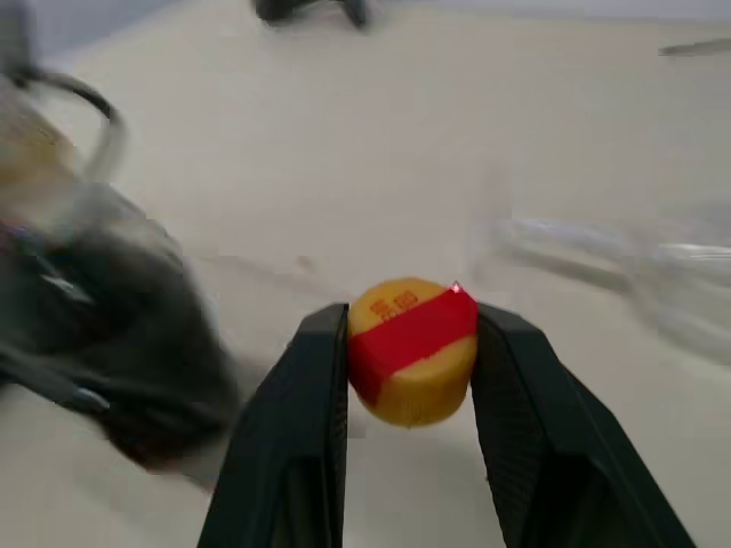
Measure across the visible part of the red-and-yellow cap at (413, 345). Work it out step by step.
Real span ≈ 3.0 cm
Endpoints: (413, 277), (413, 426)
Apparent span = 426 - 277 = 149 px
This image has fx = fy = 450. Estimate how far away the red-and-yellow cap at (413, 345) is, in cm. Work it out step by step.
Depth = focal length · real span / apparent span = 450 · 3.0 / 149 = 9.1 cm
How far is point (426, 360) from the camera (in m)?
0.082
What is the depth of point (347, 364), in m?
0.087
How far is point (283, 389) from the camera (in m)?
0.067
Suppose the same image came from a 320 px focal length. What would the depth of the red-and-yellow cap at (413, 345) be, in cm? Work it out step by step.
Depth = focal length · real span / apparent span = 320 · 3.0 / 149 = 6.4 cm
